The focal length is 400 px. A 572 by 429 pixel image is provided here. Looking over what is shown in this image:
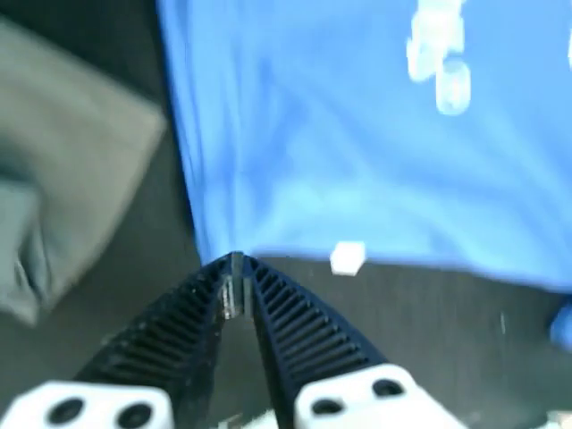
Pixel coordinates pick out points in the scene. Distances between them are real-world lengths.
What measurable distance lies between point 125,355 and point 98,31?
147mm

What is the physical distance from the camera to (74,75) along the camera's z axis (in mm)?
177

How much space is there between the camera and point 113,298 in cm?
22.0

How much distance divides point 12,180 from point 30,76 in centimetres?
5.0

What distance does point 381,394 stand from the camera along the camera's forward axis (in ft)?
0.26

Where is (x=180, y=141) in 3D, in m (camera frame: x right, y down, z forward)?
(-0.049, -0.034, 0.189)

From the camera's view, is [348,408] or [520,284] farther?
[520,284]

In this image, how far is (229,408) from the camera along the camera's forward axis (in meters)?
0.26

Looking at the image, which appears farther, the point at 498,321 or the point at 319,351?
the point at 498,321

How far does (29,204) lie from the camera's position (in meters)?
0.20

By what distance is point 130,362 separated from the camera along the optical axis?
0.270ft

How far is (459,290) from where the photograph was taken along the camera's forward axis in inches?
8.92

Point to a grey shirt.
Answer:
(63, 179)

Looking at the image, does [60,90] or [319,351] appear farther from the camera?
[60,90]

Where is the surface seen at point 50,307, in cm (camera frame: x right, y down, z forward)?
(-12.8, 5.1, 22.1)

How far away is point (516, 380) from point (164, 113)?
25.9 cm

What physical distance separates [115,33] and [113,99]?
2.8cm

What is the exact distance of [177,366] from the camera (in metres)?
0.08
